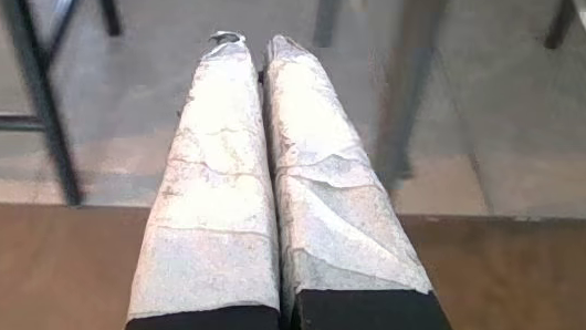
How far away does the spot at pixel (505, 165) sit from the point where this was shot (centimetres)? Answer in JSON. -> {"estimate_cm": 107.3}
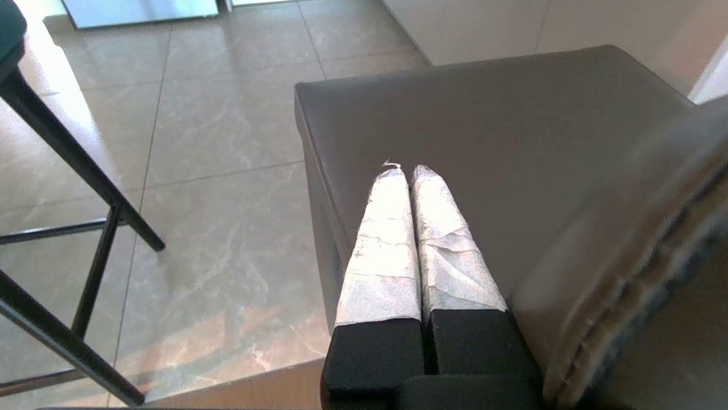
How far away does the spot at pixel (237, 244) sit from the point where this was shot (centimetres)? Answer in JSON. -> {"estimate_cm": 103.7}
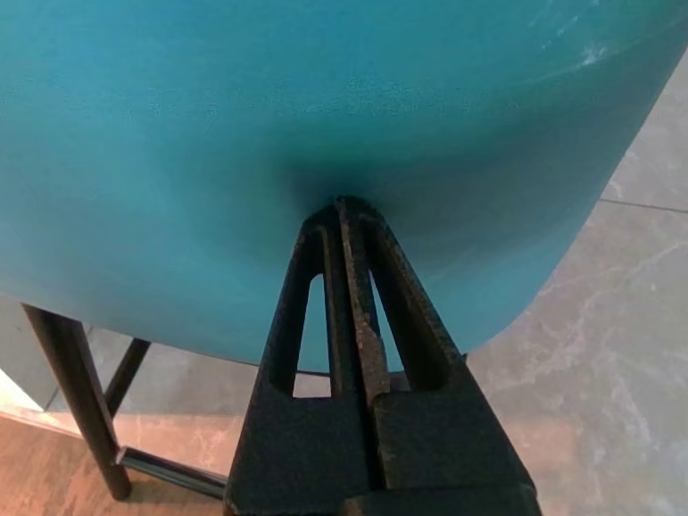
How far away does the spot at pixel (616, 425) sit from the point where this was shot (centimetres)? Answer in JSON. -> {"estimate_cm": 80.6}
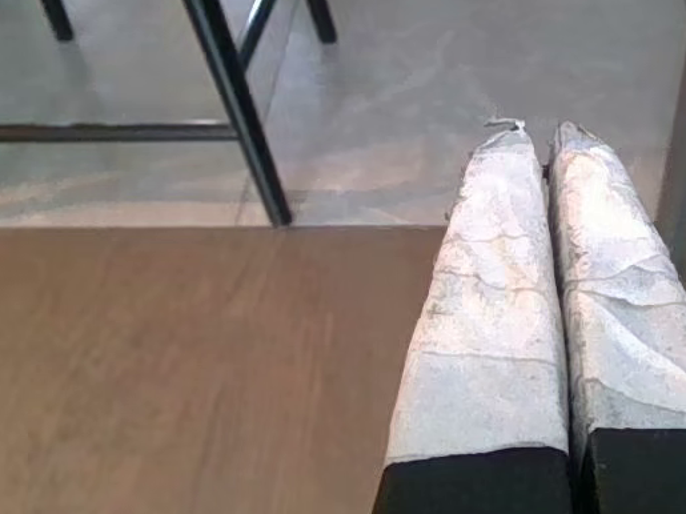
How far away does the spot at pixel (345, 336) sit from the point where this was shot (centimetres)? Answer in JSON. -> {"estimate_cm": 93.7}
